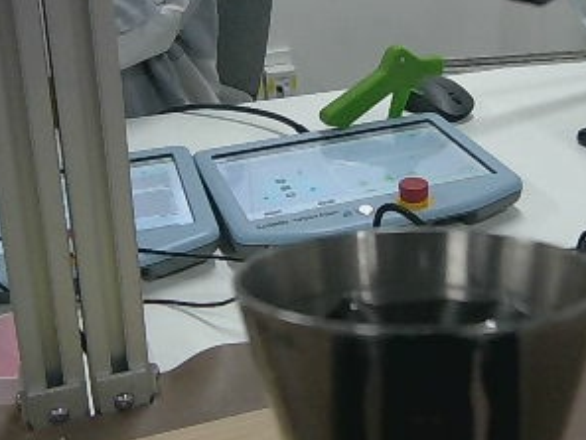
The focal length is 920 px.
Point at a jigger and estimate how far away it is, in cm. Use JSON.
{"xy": [423, 354], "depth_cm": 11.9}
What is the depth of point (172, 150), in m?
0.991
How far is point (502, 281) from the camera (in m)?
0.163
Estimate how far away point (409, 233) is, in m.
0.170
